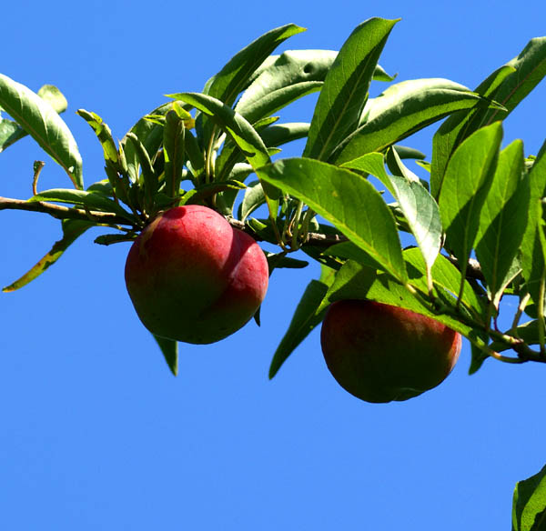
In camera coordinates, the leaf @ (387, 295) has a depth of 51 cm.
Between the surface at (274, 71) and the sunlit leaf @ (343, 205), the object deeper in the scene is the surface at (274, 71).
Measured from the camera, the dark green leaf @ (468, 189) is 44 cm away.
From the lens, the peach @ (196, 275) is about 49 cm away.
